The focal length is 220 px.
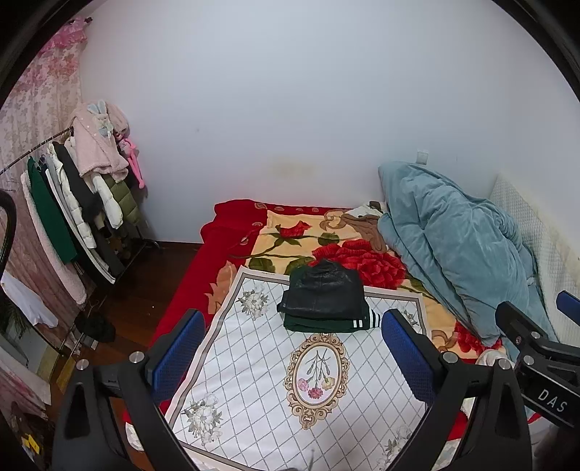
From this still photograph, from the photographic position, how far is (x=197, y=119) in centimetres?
123.4

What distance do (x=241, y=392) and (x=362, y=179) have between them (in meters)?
1.39

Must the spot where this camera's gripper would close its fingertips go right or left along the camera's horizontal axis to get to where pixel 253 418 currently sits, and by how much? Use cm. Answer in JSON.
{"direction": "left", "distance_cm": 11.1}

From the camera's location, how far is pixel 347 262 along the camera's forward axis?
45.54 inches

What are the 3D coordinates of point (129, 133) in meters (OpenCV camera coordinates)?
(-1.293, -0.942, 1.300)

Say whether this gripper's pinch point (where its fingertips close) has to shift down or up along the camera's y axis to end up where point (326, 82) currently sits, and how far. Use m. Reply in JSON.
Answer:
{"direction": "up", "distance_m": 0.988}

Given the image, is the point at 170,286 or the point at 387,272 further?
the point at 170,286

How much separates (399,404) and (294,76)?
5.408 ft

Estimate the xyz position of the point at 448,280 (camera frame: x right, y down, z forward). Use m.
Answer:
(0.748, 0.153, 0.821)

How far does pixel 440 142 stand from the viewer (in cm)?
107.6

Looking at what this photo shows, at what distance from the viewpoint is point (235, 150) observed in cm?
137.5

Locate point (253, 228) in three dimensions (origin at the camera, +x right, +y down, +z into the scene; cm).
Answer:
(-21.1, -12.2, 139.8)

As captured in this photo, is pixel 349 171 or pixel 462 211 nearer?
pixel 462 211

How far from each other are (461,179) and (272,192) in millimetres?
1434

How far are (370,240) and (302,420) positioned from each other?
1.03 metres

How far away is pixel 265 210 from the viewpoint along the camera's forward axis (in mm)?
1555

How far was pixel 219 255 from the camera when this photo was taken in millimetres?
1196

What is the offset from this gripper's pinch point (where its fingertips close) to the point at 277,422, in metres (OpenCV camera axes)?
(-0.033, 0.542, 0.436)

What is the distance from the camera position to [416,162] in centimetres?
121.4

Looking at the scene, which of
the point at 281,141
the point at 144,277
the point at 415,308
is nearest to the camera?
the point at 415,308

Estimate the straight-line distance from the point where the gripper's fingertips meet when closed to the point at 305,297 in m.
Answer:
0.73

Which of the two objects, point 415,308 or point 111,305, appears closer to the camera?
point 415,308

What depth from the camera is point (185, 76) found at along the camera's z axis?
102.4cm

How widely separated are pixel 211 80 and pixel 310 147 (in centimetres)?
79.7

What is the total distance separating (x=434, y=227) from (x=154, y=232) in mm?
2365

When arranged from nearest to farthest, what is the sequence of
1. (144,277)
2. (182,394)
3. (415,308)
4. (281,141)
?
(182,394) → (415,308) → (281,141) → (144,277)

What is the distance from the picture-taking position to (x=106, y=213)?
44.48 inches
